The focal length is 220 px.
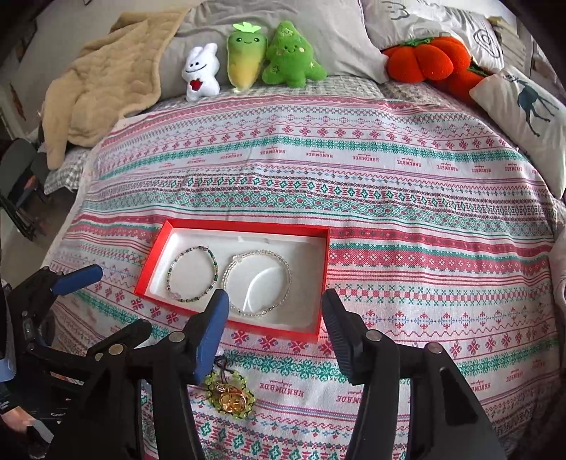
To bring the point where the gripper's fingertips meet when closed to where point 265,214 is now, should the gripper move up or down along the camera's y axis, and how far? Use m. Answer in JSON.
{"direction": "up", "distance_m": 0.065}

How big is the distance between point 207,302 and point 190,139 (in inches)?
13.26

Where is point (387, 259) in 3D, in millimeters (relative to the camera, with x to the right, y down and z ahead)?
(117, 22, 209)

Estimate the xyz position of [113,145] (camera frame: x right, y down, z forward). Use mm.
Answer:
(-470, -268, 452)

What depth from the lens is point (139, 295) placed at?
176 mm

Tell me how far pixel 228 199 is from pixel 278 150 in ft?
0.37

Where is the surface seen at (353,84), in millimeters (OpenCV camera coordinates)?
(215, -430, 468)

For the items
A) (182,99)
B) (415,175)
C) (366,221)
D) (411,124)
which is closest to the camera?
(366,221)

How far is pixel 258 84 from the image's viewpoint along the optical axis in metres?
0.51

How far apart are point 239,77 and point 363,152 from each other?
0.42 metres

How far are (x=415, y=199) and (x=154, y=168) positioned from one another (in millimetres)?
460

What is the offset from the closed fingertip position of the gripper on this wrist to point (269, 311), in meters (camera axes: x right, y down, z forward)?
(-0.007, 0.024, 0.045)

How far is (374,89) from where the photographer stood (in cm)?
47.0

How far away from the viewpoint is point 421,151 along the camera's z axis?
269 millimetres

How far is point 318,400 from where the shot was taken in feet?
0.49

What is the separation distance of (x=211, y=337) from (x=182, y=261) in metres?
0.15

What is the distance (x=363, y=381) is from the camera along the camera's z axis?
0.194 ft

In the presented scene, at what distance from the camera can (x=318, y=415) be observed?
0.14m

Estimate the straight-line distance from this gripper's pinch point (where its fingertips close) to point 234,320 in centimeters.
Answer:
6.1

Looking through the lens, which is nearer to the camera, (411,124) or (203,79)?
(411,124)

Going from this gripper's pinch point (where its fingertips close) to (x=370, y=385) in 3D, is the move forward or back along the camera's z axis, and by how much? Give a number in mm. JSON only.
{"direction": "back", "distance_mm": 79}

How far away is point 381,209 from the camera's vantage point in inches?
9.62

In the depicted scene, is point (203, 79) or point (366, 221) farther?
point (203, 79)

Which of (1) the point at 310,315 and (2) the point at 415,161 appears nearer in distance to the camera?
(1) the point at 310,315

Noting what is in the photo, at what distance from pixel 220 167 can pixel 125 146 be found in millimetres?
356

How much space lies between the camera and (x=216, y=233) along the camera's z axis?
0.22 m

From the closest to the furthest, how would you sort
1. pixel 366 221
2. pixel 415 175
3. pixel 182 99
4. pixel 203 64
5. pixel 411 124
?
1. pixel 366 221
2. pixel 415 175
3. pixel 411 124
4. pixel 203 64
5. pixel 182 99
